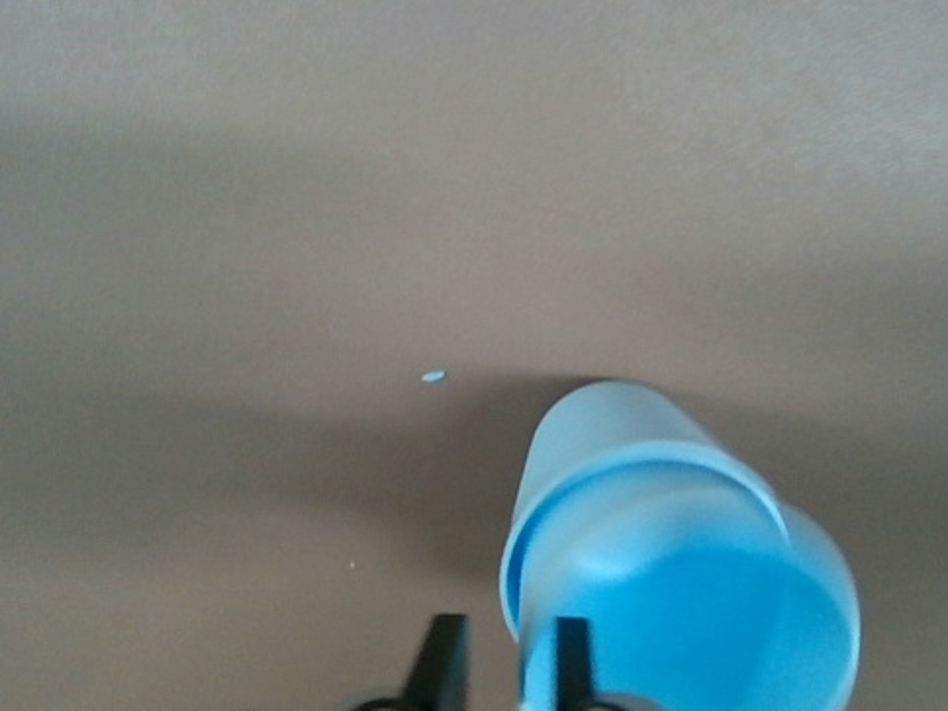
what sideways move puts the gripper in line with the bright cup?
My estimate is 43 millimetres right.
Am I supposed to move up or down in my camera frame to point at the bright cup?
Direction: up.
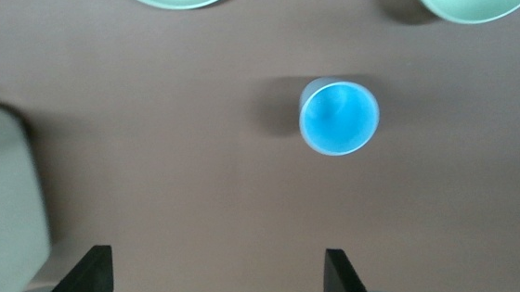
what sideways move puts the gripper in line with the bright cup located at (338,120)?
My estimate is 127 millimetres right.
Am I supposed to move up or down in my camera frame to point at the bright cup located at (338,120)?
Direction: up.
